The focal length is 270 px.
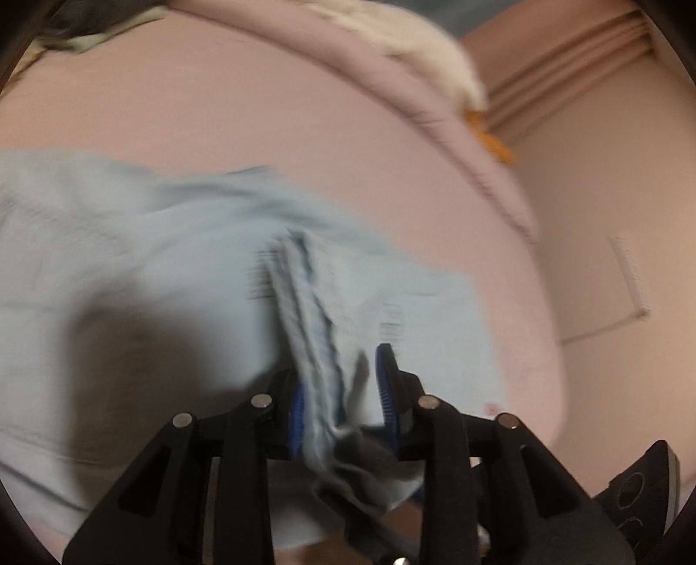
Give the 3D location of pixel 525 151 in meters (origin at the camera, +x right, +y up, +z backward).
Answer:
(1.029, 0.764, -1.141)

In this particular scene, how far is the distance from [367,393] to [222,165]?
0.549ft

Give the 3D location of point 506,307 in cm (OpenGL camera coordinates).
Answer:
(24.9, -3.7, -36.5)

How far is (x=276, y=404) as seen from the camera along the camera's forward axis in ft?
0.26

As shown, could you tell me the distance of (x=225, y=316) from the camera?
0.13 m

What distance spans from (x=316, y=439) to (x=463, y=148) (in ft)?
1.98

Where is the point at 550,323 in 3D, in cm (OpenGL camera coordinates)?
(59.9, -11.9, -61.2)

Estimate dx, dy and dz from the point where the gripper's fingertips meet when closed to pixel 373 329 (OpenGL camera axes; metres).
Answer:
(0.016, 0.006, -0.031)

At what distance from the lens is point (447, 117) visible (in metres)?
0.46

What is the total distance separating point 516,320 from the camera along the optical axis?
38.0 cm

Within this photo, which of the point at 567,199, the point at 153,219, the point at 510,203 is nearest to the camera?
the point at 153,219

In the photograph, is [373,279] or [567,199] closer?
[373,279]

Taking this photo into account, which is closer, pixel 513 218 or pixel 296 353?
pixel 296 353

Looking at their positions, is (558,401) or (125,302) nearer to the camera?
(125,302)

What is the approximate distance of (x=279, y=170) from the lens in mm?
183

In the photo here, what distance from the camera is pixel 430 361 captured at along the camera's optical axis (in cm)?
18.6

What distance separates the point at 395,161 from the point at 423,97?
24.9cm

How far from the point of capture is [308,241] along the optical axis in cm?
15.2

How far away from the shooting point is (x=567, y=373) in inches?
29.90

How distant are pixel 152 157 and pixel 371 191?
0.642ft

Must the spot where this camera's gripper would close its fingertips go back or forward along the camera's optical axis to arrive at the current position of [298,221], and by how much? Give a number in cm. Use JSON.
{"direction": "forward", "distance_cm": 3.7}

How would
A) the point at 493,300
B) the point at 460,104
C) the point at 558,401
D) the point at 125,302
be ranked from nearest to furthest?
the point at 125,302 < the point at 493,300 < the point at 558,401 < the point at 460,104

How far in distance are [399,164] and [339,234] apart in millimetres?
202

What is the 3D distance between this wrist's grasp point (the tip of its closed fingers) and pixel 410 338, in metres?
0.07

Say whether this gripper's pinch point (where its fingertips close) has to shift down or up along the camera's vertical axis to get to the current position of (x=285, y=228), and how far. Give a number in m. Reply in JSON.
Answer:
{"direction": "up", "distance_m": 0.069}

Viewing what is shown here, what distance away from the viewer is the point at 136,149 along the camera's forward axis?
111mm

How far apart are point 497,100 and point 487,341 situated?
1466mm
